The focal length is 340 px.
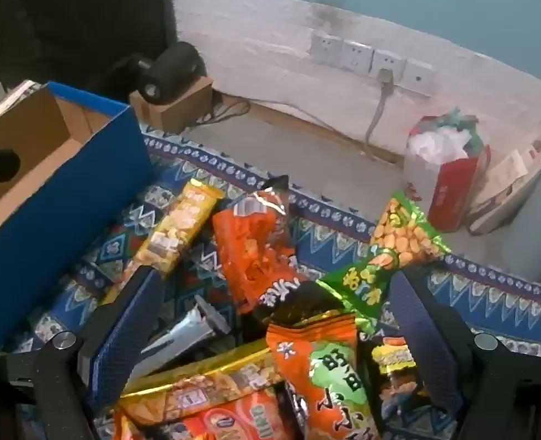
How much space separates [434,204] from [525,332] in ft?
1.487

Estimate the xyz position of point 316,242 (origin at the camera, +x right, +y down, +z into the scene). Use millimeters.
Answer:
(51, 25, 379)

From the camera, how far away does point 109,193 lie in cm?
36.0

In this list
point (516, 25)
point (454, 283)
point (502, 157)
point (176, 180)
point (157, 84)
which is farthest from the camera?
point (157, 84)

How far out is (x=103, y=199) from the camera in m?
0.355

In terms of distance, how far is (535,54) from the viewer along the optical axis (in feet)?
1.712

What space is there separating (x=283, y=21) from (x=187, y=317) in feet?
2.635

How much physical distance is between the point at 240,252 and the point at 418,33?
26.85 inches

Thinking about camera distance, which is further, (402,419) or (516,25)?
(516,25)

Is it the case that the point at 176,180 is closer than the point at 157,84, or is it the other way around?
the point at 176,180

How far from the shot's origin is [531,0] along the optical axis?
44.2 cm

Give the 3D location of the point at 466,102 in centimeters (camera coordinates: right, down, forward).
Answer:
(49.0, -28.0, 70.8)

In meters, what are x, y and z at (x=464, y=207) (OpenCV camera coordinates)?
(0.478, -0.021, 0.743)

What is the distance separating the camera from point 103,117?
0.385m

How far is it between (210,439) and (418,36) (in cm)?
83.7

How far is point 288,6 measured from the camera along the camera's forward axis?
76.1cm

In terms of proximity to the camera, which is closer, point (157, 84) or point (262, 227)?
point (262, 227)

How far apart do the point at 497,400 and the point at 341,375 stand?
0.609ft

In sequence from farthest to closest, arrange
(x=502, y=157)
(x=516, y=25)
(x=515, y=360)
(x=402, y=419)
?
(x=502, y=157), (x=516, y=25), (x=402, y=419), (x=515, y=360)

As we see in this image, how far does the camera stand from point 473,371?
0.067 metres

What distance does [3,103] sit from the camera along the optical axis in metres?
0.552

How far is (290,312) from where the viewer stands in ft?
0.941

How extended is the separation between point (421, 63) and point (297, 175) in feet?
1.478
